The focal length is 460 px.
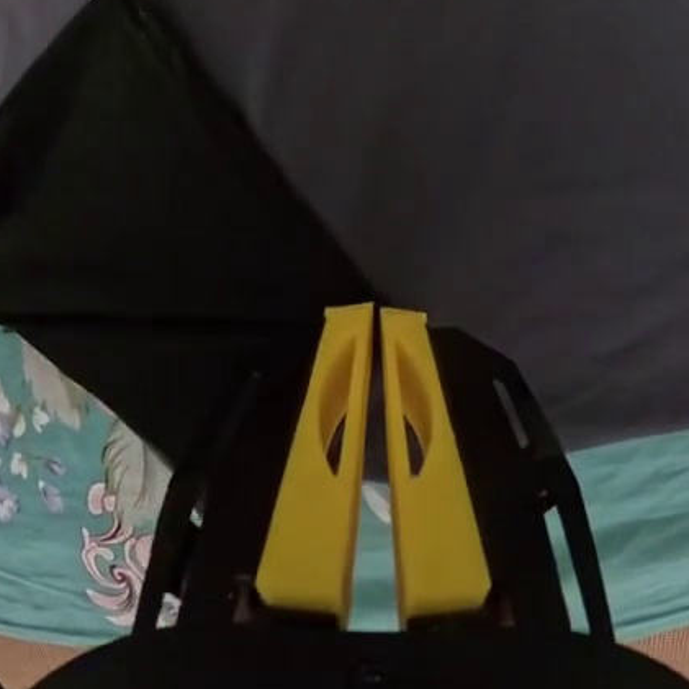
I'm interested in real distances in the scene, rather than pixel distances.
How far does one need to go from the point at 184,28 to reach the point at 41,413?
0.256 metres

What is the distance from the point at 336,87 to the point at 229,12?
83 mm

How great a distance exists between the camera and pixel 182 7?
8.54 inches

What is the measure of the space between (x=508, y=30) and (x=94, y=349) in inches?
11.06

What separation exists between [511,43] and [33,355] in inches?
13.16

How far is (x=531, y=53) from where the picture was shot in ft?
0.603

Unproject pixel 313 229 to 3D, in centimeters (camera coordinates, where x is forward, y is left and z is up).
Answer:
(21.9, 1.5, 5.5)

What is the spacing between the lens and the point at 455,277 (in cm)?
20.7

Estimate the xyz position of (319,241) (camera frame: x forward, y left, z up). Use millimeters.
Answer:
(219, 12, 50)

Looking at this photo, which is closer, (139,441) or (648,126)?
(648,126)

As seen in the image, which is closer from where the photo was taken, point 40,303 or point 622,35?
point 622,35

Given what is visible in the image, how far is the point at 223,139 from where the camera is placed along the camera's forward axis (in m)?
0.221

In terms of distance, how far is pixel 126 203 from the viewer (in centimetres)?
23.2

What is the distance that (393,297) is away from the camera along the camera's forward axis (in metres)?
0.213

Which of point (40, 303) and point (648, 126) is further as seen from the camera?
point (40, 303)

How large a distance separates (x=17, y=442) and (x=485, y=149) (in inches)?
13.59

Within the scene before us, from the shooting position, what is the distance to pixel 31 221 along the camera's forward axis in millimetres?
245

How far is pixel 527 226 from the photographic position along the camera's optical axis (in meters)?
0.198

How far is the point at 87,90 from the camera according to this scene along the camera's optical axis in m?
0.231

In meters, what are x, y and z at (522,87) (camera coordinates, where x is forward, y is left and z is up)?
(0.188, -0.084, 0.121)

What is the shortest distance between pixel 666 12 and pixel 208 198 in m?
0.262
